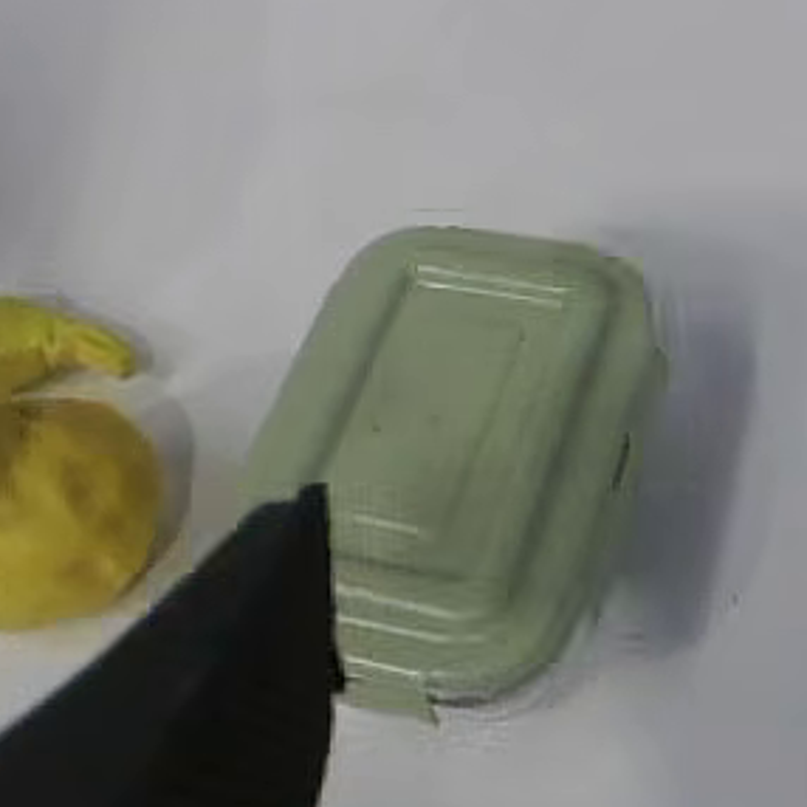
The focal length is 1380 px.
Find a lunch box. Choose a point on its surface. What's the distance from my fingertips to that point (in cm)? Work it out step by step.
Where the fingertips would meet: at (591, 586), depth ≈ 12.1 cm
Lunch box: at (464, 447), depth ≈ 37.9 cm
Ahead = object depth − fingertip depth = 37.9 − 12.1 = 25.8 cm
Right of the fingertips ≈ -3.7 cm
Down from the fingertips ≈ 1.6 cm
Total distance = √(ahead² + right² + down²) = √(25.8² + (-3.7)² + 1.6²) = 26.1 cm
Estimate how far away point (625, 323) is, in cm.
40.2
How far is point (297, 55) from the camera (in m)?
0.58
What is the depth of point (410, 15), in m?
0.58
